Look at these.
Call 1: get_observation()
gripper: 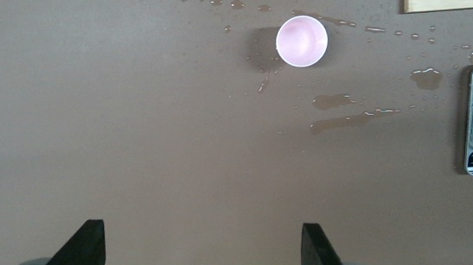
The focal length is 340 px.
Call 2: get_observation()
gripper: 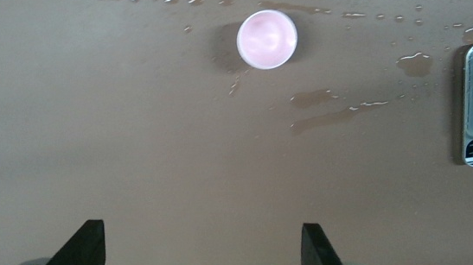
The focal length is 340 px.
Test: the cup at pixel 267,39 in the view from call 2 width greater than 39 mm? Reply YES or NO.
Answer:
YES
